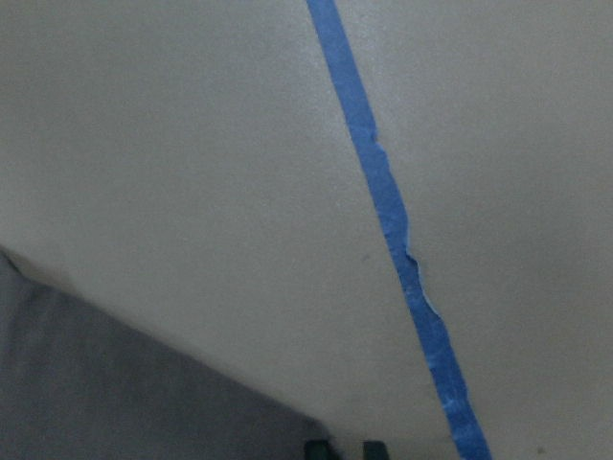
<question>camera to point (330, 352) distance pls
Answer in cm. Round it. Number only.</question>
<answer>16</answer>
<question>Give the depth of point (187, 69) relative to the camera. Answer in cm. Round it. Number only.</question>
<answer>17</answer>
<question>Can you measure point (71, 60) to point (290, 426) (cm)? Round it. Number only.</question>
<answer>17</answer>
